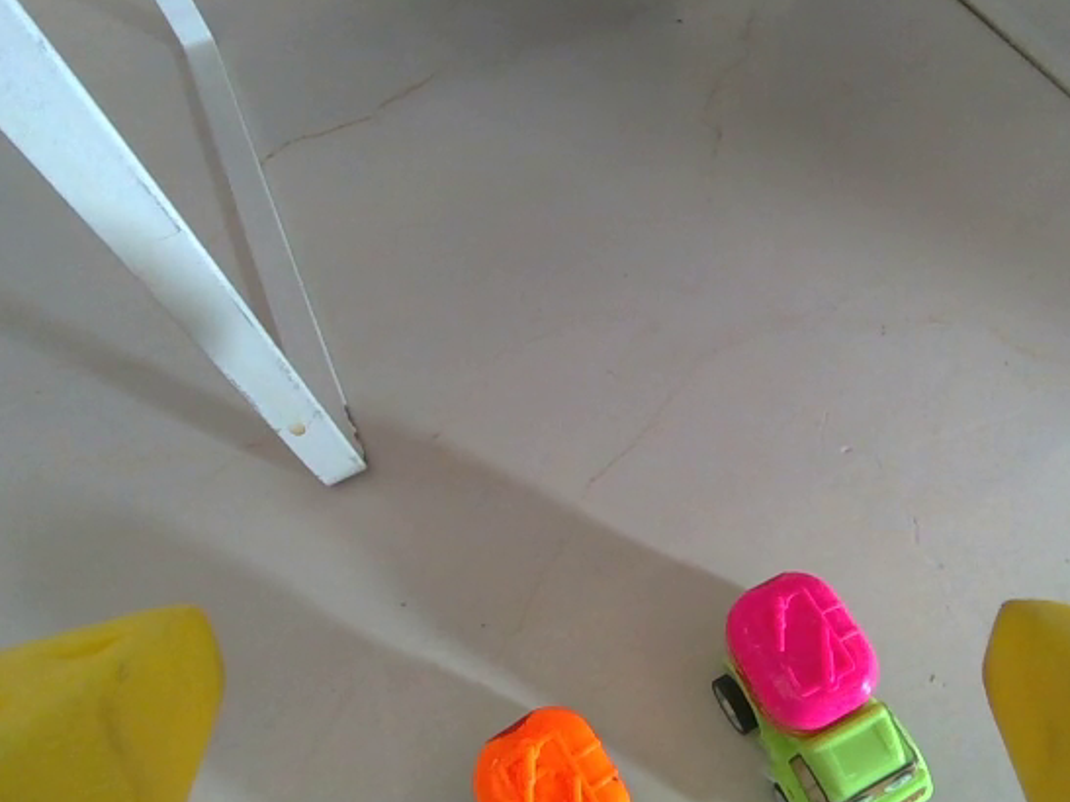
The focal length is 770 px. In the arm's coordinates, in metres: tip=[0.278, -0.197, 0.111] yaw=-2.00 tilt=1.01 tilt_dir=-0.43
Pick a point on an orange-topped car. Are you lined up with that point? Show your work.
Orange-topped car: at (550, 779)
Where the gripper would land if lowered vertically: (604, 733)
Error right in the picture ≈ -0.009 m
Error up in the picture ≈ -0.011 m
Picture right, in the arm's axes = (cos(yaw), sin(yaw)) = (cos(-2.00), sin(-2.00)) = (-0.416, -0.909)
Picture up, in the arm's axes = (-sin(yaw), cos(yaw)) = (0.909, -0.416)
Move = error right * picture right + error up * picture up = -0.009 * (-0.416, -0.909) + (-0.011) * (0.909, -0.416) = (-0.006, 0.013) m
Target = tip + move = (0.278, -0.197) + (-0.006, 0.013) = (0.272, -0.184) m
Distance to move = sqrt((-0.006)^2 + 0.013^2) = 0.014 m
Lined up (within 0.02 m)? 0.014 < 0.02, so yes
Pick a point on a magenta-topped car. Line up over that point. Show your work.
Magenta-topped car: at (802, 654)
Where the gripper would land if lowered vertically: (604, 733)
Error right in the picture ≈ 0.039 m
Error up in the picture ≈ 0.010 m
Picture right, in the arm's axes = (cos(yaw), sin(yaw)) = (cos(-2.00), sin(-2.00)) = (-0.416, -0.909)
Picture up, in the arm's axes = (-sin(yaw), cos(yaw)) = (0.909, -0.416)
Move = error right * picture right + error up * picture up = 0.039 * (-0.416, -0.909) + 0.010 * (0.909, -0.416) = (-0.007, -0.040) m
Target = tip + move = (0.278, -0.197) + (-0.007, -0.040) = (0.271, -0.237) m
Distance to move = sqrt((-0.007)^2 + (-0.040)^2) = 0.041 m
Lined up already (within 0.02 m)? 0.041 >= 0.02, so no
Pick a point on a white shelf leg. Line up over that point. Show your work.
White shelf leg: at (257, 339)
Where the gripper would land if lowered vertically: (604, 733)
Error right in the picture ≈ -0.066 m
Error up in the picture ≈ 0.062 m
Picture right, in the arm's axes = (cos(yaw), sin(yaw)) = (cos(-2.00), sin(-2.00)) = (-0.416, -0.909)
Picture up, in the arm's axes = (-sin(yaw), cos(yaw)) = (0.909, -0.416)
Move = error right * picture right + error up * picture up = -0.066 * (-0.416, -0.909) + 0.062 * (0.909, -0.416) = (0.084, 0.034) m
Target = tip + move = (0.278, -0.197) + (0.084, 0.034) = (0.362, -0.163) m
Distance to move = sqrt(0.084^2 + 0.034^2) = 0.091 m
Lined up already (within 0.02 m)? 0.091 >= 0.02, so no
